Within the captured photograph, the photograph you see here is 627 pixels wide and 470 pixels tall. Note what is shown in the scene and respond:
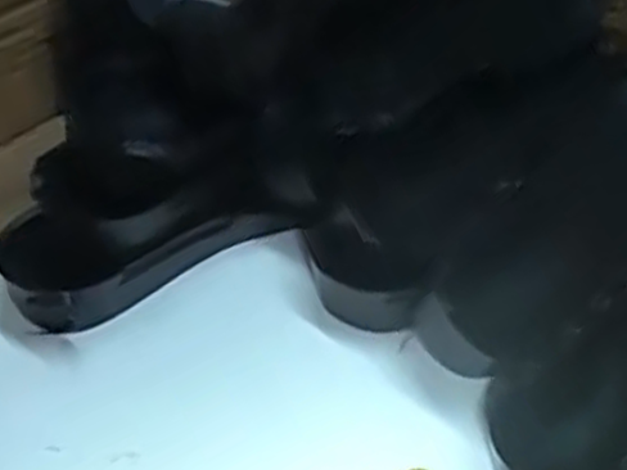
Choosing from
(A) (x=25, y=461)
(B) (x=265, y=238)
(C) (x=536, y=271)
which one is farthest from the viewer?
(B) (x=265, y=238)

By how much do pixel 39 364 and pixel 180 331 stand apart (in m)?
0.075

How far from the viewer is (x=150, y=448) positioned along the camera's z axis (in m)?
0.507

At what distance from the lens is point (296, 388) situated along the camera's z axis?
1.746 ft

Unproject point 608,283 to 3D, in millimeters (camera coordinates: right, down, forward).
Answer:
(160, 26, 544)

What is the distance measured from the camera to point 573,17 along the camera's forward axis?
2.179 ft

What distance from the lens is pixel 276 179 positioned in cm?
56.4

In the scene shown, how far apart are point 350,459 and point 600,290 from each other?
16.1 cm

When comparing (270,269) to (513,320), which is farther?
(270,269)

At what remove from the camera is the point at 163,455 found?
0.507 m

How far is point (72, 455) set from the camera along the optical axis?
492 millimetres

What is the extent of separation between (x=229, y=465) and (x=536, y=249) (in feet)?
0.646

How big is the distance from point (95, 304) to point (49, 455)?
0.083m

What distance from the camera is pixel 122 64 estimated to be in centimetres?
56.0

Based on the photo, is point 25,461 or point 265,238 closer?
point 25,461

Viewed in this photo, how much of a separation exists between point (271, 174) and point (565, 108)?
0.757 feet

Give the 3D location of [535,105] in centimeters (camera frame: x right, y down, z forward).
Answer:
(14.5, -8.4, 65.5)

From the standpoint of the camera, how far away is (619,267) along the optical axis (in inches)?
21.76

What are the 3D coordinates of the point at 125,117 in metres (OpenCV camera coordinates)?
(-0.104, -0.065, 0.557)

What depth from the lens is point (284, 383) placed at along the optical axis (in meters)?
0.533

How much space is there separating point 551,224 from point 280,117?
0.530ft

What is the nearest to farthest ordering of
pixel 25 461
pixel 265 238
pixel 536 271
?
pixel 25 461 → pixel 536 271 → pixel 265 238

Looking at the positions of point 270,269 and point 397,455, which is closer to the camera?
point 397,455
